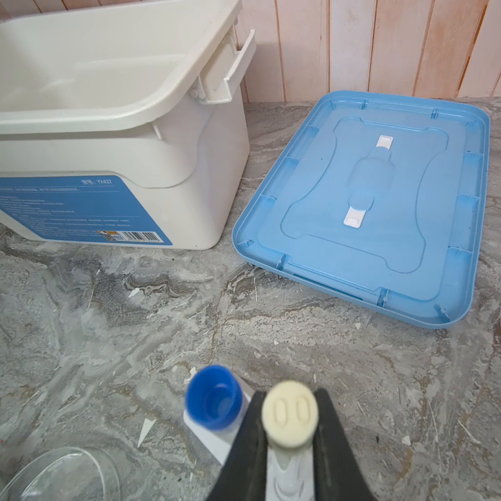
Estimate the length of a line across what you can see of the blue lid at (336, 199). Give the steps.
Physical span ≈ 25.4 cm
Endpoints: (258, 188), (482, 221)
Span in the image = √((482 − 258)² + (221 − 188)²) = 226 px
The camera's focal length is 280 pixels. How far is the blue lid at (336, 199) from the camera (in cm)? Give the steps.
Distance = focal length × physical span ÷ span in the image = 280 × 25.4 ÷ 226 = 31.5 cm
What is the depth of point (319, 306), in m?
0.272
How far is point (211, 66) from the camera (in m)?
0.238
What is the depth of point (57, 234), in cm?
32.8
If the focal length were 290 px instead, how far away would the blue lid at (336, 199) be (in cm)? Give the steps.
Distance = focal length × physical span ÷ span in the image = 290 × 25.4 ÷ 226 = 32.6 cm
